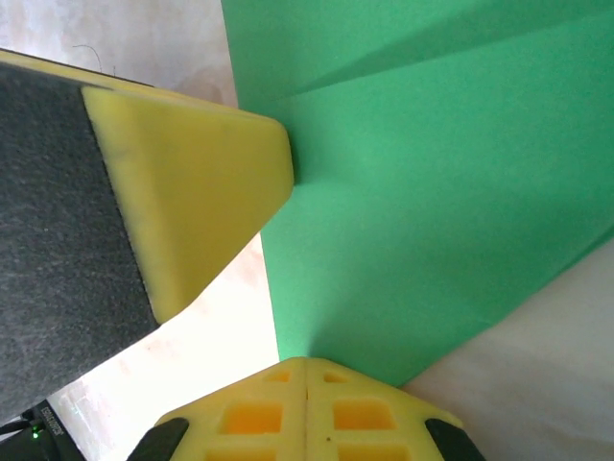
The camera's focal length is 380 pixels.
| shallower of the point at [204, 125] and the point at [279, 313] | The point at [204, 125]. |
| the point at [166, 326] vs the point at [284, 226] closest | The point at [284, 226]. |
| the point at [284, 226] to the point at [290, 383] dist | 4 cm. |
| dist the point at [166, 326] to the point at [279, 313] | 7 cm. |
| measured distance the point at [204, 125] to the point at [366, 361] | 6 cm. |
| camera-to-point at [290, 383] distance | 8 cm. |
